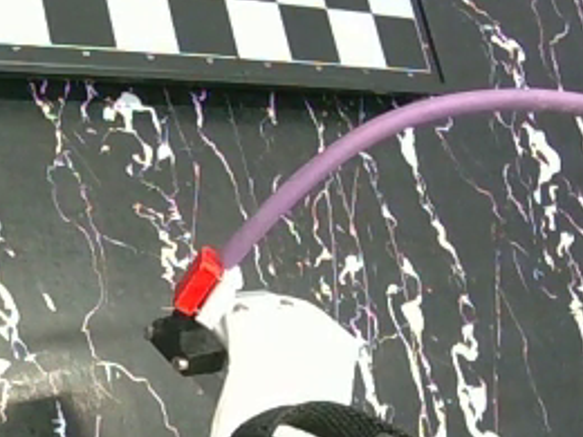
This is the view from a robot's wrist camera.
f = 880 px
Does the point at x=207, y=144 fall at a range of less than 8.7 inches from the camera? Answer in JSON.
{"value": false}
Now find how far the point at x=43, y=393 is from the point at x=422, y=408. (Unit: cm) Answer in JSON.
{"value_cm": 22.3}
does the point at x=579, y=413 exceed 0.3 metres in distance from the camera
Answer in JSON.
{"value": true}
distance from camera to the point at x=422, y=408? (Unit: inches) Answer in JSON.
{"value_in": 19.6}
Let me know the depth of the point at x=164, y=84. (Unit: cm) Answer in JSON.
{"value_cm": 45.9}
